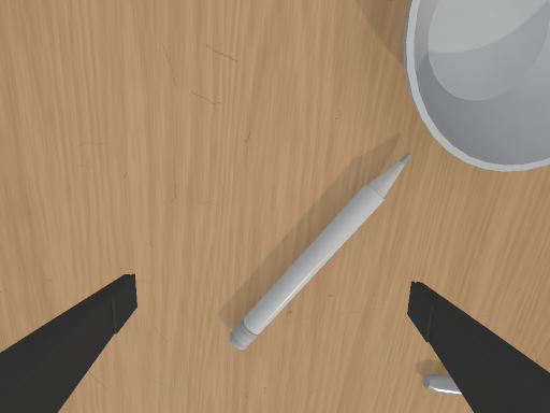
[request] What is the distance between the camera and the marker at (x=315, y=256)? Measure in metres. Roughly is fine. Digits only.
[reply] 0.19
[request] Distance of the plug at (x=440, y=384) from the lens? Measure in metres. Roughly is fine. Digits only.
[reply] 0.25
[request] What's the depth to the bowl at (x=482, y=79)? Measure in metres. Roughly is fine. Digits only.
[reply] 0.18
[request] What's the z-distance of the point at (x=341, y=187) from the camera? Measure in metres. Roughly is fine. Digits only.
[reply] 0.19
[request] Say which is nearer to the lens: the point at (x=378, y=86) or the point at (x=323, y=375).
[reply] point at (x=378, y=86)
